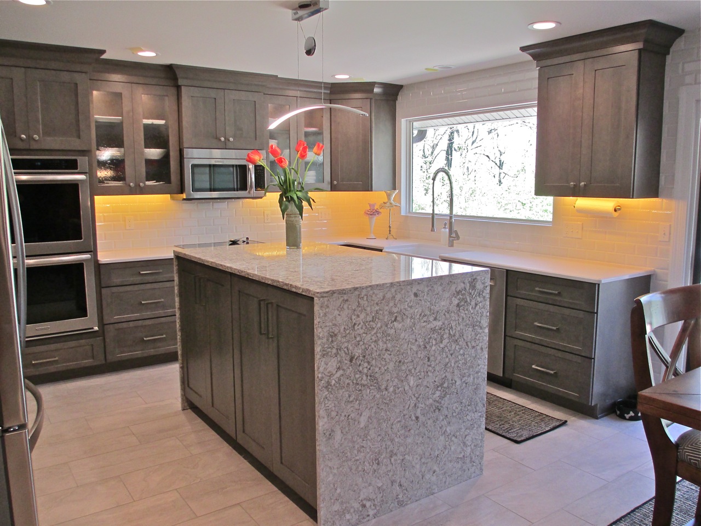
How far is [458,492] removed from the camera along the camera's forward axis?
266 cm

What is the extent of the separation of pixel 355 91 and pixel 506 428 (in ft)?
11.2

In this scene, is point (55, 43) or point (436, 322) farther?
point (55, 43)

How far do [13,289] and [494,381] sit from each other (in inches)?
142

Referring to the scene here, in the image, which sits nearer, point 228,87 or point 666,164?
point 666,164

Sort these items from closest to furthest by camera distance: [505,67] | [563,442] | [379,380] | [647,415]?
[647,415], [379,380], [563,442], [505,67]

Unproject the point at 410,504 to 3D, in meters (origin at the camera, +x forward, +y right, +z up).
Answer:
(2.55, 0.27, -1.07)

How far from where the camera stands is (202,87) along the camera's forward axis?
4.71 m

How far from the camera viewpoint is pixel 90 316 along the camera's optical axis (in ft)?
13.8

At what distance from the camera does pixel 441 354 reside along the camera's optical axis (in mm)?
2568

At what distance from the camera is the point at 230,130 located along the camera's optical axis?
192 inches

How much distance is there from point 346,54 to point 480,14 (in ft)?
4.01

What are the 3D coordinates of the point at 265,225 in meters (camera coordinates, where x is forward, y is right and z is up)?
(5.58, -0.82, 0.36)

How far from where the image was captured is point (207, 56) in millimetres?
4215

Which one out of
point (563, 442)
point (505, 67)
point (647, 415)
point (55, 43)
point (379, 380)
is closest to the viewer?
point (647, 415)

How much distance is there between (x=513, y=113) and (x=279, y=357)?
3083 mm

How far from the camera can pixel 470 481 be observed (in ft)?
9.05

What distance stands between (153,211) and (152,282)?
32.1 inches

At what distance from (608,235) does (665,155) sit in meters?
0.63

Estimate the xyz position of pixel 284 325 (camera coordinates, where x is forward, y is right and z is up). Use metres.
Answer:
(2.45, -0.28, -0.27)

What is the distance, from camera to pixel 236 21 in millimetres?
3273

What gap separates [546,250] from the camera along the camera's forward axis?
173 inches

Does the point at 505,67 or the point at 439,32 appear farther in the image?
the point at 505,67
